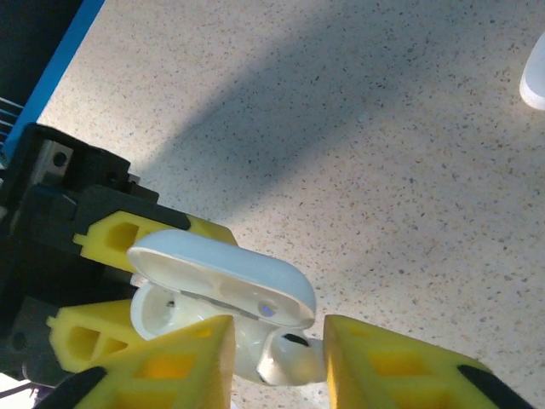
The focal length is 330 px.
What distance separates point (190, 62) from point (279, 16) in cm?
12.1

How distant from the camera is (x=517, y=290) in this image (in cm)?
23.1

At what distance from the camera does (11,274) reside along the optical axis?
0.420 feet

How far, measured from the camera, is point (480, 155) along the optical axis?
0.836 feet

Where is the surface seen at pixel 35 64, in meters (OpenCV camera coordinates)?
(-0.398, -0.240, 0.551)

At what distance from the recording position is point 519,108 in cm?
24.9

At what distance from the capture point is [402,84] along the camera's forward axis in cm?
29.0

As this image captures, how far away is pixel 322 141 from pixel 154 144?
21.3 cm

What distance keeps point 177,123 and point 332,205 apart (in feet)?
0.708

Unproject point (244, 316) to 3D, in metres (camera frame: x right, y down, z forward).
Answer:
(-0.009, 0.034, 0.105)

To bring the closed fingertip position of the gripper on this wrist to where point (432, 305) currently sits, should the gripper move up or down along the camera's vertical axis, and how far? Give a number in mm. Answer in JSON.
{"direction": "down", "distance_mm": 39}

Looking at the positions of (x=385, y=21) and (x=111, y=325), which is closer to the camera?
(x=111, y=325)

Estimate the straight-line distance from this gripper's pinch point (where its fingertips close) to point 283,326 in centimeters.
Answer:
0.9

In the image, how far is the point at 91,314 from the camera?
0.117 m

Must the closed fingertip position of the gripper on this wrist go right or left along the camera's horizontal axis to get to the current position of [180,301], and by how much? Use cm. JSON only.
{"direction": "left", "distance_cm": 3.2}

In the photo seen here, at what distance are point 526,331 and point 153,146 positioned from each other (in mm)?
399

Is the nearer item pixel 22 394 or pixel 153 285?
pixel 153 285

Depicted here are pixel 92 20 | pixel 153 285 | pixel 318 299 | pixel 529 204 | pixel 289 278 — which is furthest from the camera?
pixel 92 20

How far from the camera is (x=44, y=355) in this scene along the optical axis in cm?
11.3

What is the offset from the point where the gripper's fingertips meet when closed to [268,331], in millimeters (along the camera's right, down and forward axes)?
(-3, 4, 10)

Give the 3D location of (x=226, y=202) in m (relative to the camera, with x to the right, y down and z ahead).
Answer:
(-0.049, -0.006, 0.346)

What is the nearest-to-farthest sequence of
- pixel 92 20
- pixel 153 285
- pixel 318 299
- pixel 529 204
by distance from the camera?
pixel 153 285
pixel 529 204
pixel 318 299
pixel 92 20

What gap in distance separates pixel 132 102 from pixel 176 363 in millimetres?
435

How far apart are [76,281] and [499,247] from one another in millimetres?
269

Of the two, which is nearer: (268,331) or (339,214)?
(268,331)

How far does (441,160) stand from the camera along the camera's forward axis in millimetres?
266

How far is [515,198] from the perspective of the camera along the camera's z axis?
241 mm
